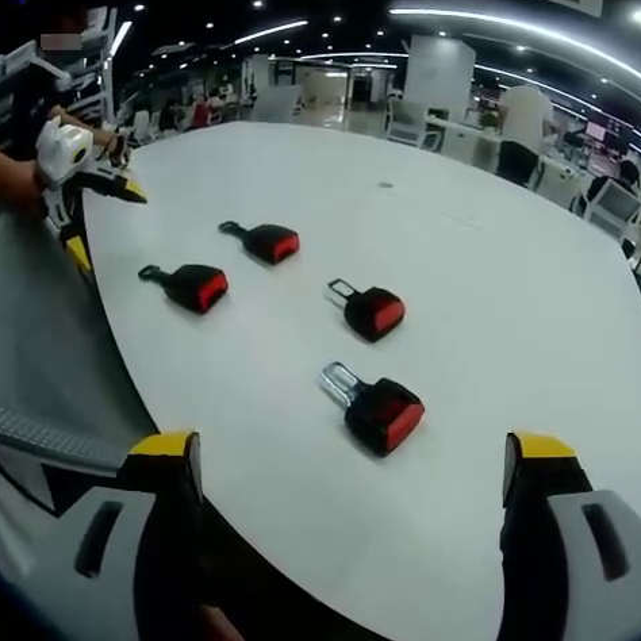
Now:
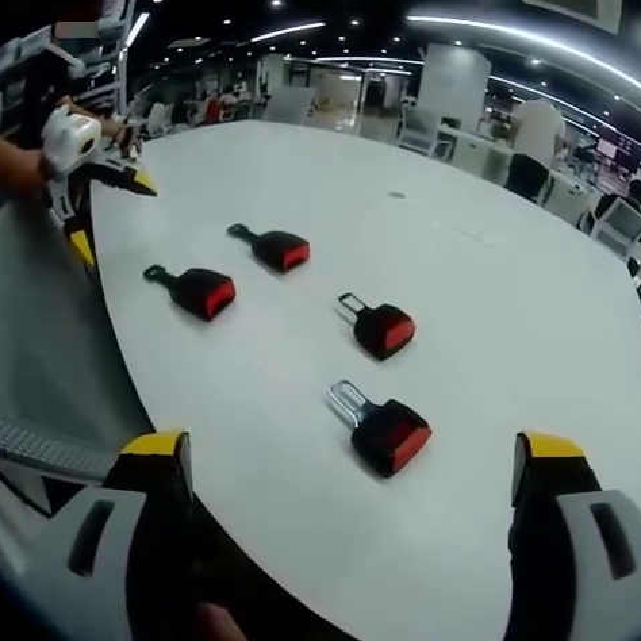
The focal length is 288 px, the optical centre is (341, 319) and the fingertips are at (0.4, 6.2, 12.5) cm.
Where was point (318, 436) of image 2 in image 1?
[313, 419]
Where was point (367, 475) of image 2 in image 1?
[362, 454]
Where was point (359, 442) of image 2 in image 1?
[352, 422]
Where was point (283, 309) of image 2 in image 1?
[275, 298]
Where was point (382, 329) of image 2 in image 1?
[371, 311]
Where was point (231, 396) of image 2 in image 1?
[227, 385]
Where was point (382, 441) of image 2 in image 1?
[375, 419]
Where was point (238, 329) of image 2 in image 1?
[232, 320]
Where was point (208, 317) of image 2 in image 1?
[203, 310]
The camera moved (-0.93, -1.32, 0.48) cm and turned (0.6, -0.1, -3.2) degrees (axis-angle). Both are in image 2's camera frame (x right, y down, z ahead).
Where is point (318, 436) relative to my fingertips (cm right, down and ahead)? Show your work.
Match in image 1: (313, 419)
Lens distortion: too large to triangulate
Estimated depth ≈ 22.3 cm
Right of the camera ≈ -1.9 cm
Down from the camera ≈ 9.7 cm
From the fingertips = (right, down, depth) - fingertips = (-1.9, 9.7, 22.3) - (0.4, 6.2, 12.5) = (-2.3, 3.5, 9.8) cm
Is that point where the fingertips would close? no
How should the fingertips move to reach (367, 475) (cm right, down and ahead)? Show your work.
Match in image 1: (362, 454)
Lens distortion: too large to triangulate
Estimated depth ≈ 20.2 cm
Right of the camera ≈ 2.0 cm
Down from the camera ≈ 12.3 cm
From the fingertips = (right, down, depth) - fingertips = (2.0, 12.3, 20.2) - (0.4, 6.2, 12.5) = (1.6, 6.1, 7.7) cm
Is that point where the fingertips would close? no
